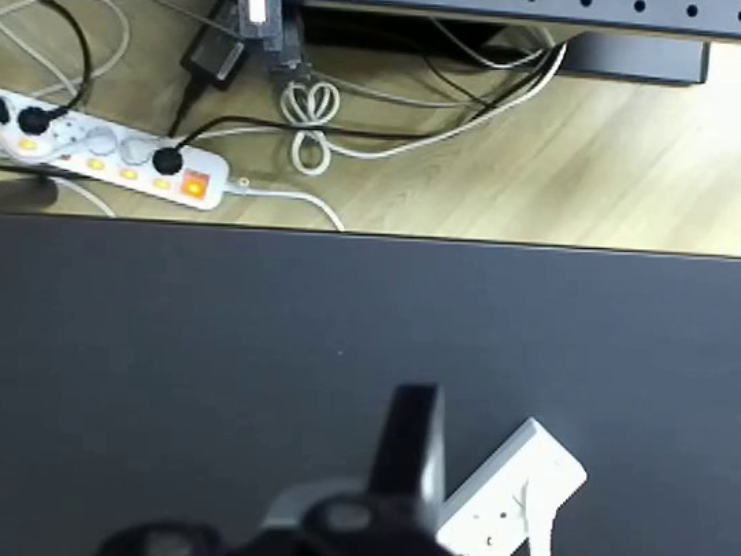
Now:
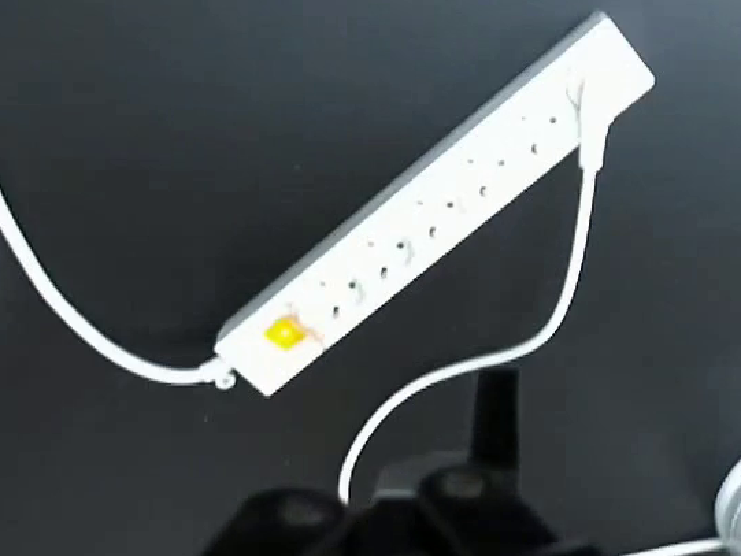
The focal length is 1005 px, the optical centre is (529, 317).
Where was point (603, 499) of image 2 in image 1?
out of view
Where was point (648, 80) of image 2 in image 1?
[581, 475]
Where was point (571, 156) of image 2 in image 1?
[522, 548]
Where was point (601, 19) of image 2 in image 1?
[533, 425]
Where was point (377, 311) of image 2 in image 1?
out of view
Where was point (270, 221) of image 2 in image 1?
out of view
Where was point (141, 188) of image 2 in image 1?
out of view
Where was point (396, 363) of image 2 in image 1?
out of view
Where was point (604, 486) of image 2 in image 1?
out of view
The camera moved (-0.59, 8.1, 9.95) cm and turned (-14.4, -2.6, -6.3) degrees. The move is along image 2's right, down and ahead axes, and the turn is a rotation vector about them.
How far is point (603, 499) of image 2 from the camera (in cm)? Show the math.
Match in image 1: out of view, so can't triangulate
Estimated depth ≈ 77.5 cm
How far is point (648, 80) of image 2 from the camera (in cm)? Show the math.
Match in image 1: (581, 475)
Lens distortion: small
With the camera's turn undone = (581, 475) rotated by (14.4, 2.6, 6.3) degrees = (623, 229)
Parallax in y = 229 − 80 = 149 px
Pixels from centre = 229 − 317 = -88 px
Depth = (focal length × move down − pixels from centre × move ahead) ÷ parallax = (1005 × 8.1 − (-88) × 9.95) ÷ 149 = (8140.5 − (-875.6)) ÷ 149 = 9016.1 ÷ 149 = 60.5 cm
